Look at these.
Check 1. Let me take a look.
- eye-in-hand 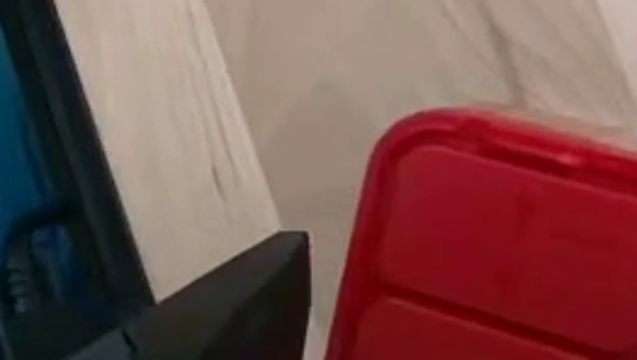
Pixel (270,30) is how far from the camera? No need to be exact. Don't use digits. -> Two hundred six millimetres
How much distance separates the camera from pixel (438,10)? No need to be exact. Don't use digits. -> One hundred eighty-eight millimetres
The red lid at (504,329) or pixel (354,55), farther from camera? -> Pixel (354,55)
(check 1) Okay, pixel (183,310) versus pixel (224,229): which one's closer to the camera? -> Pixel (183,310)
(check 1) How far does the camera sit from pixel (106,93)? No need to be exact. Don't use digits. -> Two hundred twenty-eight millimetres
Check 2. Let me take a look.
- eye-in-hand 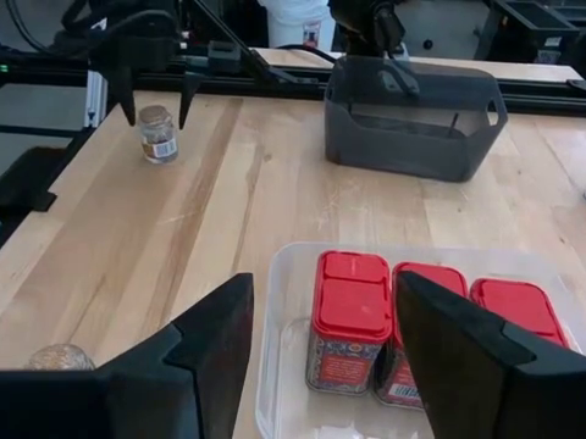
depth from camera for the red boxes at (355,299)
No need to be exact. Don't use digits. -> Two hundred forty-three millimetres
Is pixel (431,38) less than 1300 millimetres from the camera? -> No
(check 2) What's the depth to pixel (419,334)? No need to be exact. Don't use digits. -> Ninety millimetres
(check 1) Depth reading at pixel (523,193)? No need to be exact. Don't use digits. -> One hundred four millimetres
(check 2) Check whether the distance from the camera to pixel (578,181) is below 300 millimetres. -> No
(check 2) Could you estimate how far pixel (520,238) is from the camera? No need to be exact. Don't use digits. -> Four hundred five millimetres
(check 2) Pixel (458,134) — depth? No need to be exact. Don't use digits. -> Five hundred thirty-three millimetres
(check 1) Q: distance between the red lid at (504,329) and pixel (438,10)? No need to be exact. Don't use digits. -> One hundred one millimetres
